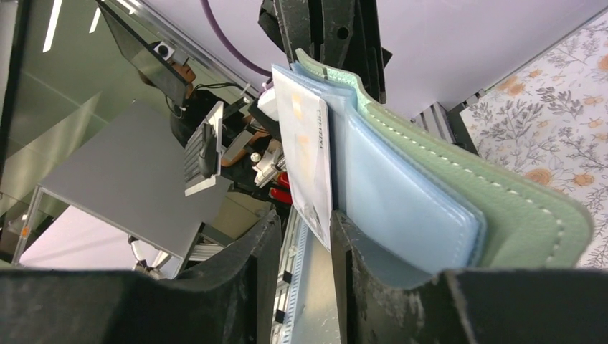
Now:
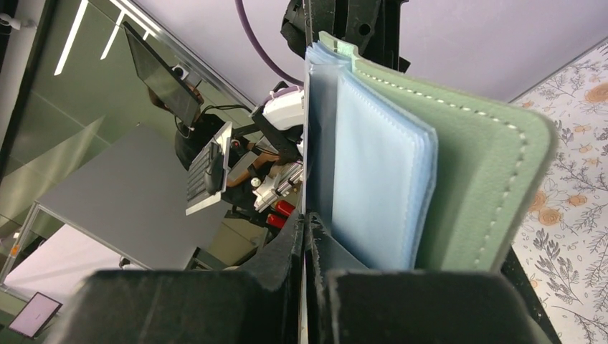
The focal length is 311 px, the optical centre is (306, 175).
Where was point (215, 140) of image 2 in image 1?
[207, 121]
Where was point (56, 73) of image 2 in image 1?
[44, 50]
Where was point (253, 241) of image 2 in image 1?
[257, 213]
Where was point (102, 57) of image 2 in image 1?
[90, 30]
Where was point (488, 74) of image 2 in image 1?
[493, 40]
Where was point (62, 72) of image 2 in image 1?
[51, 49]
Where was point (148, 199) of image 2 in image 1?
[150, 177]
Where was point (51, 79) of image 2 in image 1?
[40, 57]
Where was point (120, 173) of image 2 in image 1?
[119, 152]
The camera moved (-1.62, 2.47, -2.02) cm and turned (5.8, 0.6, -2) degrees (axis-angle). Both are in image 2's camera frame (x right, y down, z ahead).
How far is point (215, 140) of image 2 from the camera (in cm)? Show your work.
Same point in image 1: (207, 121)
Lens distortion: small
Corrected for the turn = (207, 121) rotated by (-5.8, -0.6, 2) degrees = (206, 149)
Disparity in x = 206 - 215 = -9 px, too small to triangulate
Estimated depth: about 80.2 cm
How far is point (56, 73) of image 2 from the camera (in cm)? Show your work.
Same point in image 1: (44, 50)
Lens distortion: small
Corrected for the turn = (44, 50) rotated by (-5.8, -0.6, 2) degrees = (52, 76)
Disparity in x = 52 - 56 = -4 px, too small to triangulate
Estimated depth: about 258.1 cm
